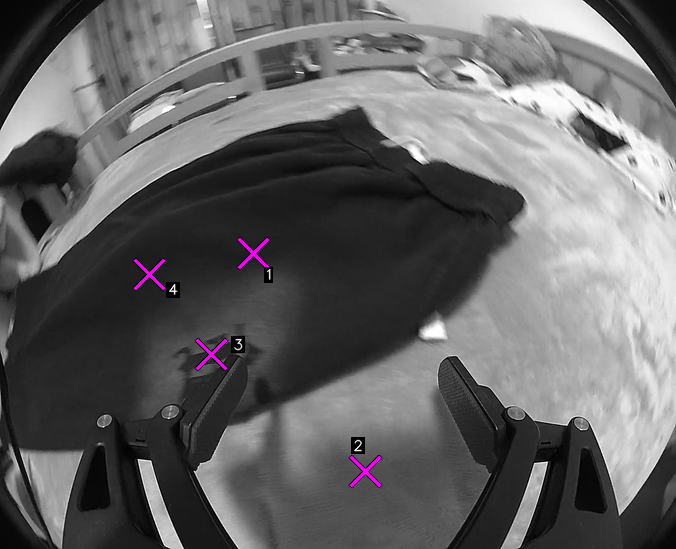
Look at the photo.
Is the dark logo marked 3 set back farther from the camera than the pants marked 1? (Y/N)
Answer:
N.
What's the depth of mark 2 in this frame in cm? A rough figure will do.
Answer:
Roughly 11 cm from the viewpoint.
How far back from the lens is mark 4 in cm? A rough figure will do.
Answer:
Its depth is about 19 cm.
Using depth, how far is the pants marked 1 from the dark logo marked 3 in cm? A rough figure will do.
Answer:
About 9 cm, straight-line.
